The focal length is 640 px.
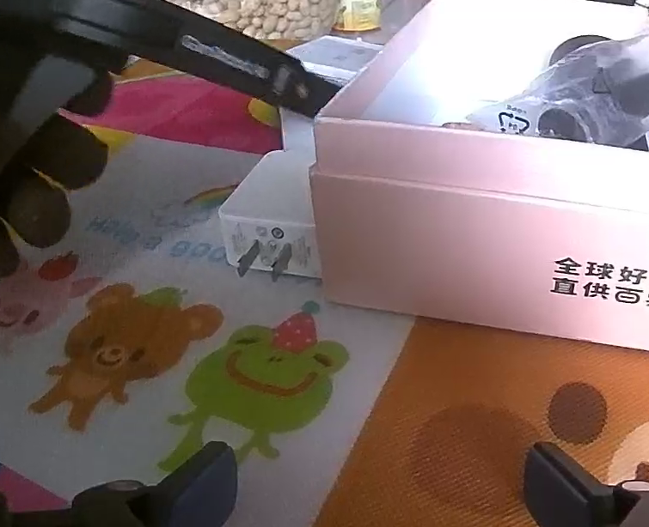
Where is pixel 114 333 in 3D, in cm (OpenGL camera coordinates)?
(-7.6, -2.4, -22.1)

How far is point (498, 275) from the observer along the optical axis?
191 mm

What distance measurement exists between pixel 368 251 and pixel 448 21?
0.18 metres

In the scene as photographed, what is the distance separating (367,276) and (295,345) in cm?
3.3

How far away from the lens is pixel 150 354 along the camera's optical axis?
21.1 cm

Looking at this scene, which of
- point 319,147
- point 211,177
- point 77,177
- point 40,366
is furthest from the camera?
point 211,177

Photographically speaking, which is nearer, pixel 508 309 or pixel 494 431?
pixel 494 431

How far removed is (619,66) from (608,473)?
19.5cm

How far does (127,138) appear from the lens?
35.4 cm

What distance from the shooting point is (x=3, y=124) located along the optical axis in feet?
0.64

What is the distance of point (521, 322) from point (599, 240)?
1.56 inches

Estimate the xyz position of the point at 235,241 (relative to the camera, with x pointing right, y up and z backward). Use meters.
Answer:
(-0.034, 0.008, -0.242)

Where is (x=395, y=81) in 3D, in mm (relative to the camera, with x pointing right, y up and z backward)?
(28, 75, -254)

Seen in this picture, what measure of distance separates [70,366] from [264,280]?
78 millimetres

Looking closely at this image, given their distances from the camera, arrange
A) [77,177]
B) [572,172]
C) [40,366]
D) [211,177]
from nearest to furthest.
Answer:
[572,172]
[40,366]
[77,177]
[211,177]

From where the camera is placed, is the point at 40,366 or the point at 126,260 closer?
the point at 40,366

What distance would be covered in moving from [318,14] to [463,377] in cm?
68.5

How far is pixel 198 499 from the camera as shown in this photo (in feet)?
0.35

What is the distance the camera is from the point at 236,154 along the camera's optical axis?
12.80 inches

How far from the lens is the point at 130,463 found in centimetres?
17.3

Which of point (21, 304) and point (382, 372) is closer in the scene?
point (382, 372)

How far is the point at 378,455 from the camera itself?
0.17 metres

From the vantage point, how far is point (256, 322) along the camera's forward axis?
0.22m
